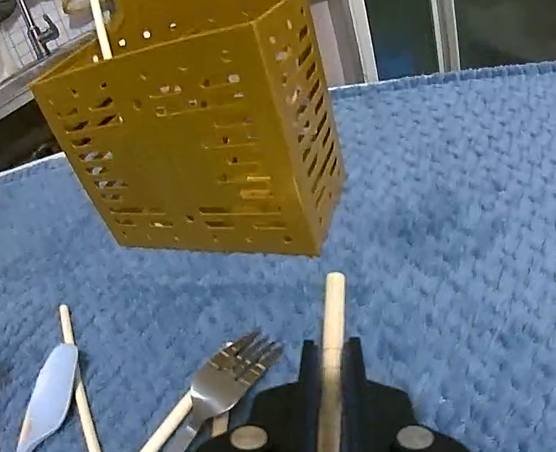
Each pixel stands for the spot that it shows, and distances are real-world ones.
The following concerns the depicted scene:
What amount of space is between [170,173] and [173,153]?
0.047ft

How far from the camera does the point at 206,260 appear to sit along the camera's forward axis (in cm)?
26.5

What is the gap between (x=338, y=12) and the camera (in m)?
1.136

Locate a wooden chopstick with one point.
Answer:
(330, 411)

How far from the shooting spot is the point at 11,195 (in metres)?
0.437

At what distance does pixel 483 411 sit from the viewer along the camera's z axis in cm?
15.1

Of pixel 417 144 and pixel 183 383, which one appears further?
pixel 417 144

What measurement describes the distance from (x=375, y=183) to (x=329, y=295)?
0.503ft

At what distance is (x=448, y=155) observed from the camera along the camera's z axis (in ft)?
0.909

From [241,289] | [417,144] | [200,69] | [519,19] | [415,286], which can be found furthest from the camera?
[519,19]

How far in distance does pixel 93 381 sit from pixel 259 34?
7.50 inches

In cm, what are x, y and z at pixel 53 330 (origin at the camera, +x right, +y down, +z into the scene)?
(-14.5, 6.5, 25.5)

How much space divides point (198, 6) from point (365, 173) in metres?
0.151

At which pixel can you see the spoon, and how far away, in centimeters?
(36, 425), 19.7 centimeters

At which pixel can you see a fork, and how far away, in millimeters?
[225, 381], 184 millimeters

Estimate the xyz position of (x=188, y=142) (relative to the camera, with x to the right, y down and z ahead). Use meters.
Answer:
(-0.045, -0.041, 0.216)

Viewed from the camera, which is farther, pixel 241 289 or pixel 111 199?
pixel 111 199

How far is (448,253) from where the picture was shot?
0.710ft

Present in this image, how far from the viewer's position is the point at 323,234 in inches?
9.73

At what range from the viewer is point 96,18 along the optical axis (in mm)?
266
